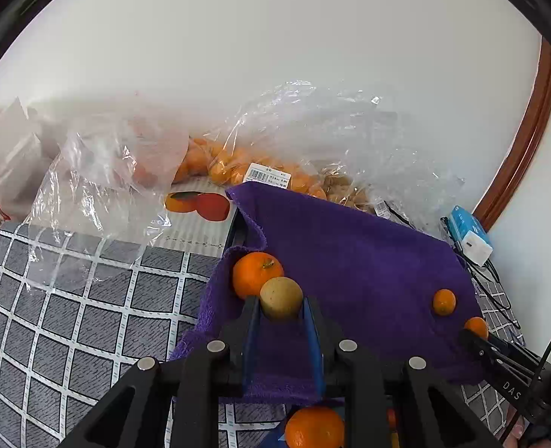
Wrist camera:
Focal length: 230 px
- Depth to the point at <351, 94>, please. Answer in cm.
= 24.4
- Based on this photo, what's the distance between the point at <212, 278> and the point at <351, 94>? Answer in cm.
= 26.0
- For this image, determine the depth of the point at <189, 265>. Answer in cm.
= 18.7
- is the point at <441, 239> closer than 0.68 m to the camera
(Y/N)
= Y
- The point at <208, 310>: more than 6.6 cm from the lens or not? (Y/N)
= Y
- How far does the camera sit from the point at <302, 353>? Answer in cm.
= 15.5
